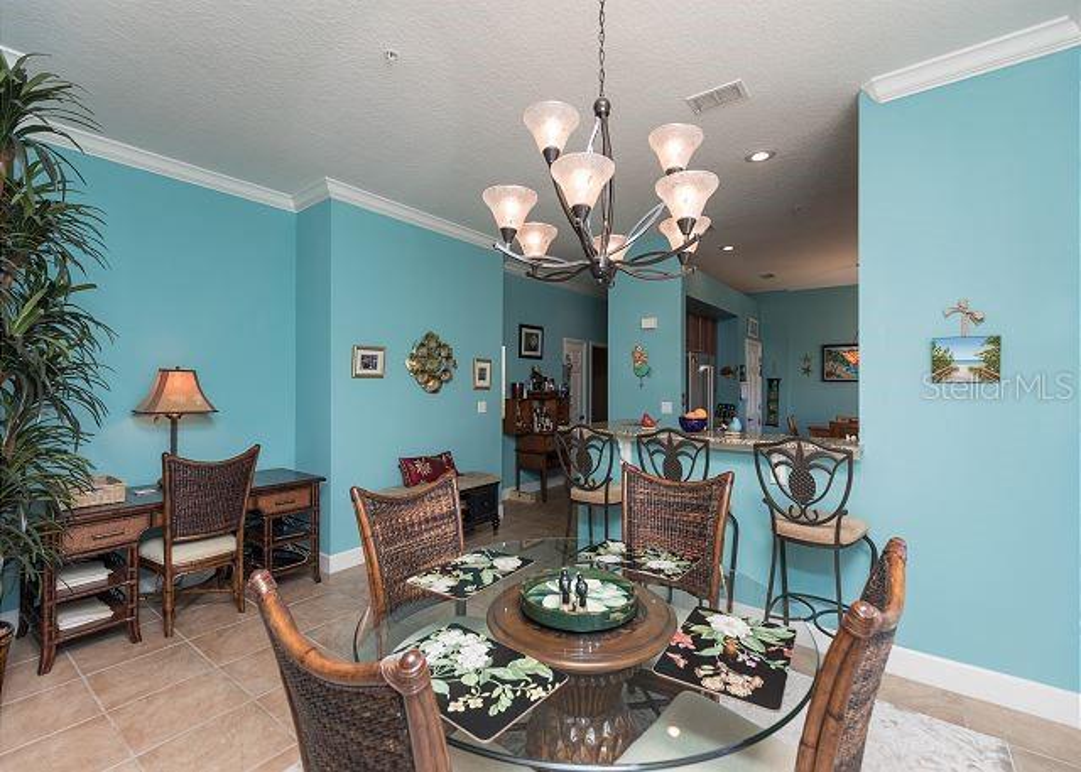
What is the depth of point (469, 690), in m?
1.115
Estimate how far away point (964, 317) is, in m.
2.291
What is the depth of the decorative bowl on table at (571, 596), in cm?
140.9
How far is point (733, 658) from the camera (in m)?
1.217
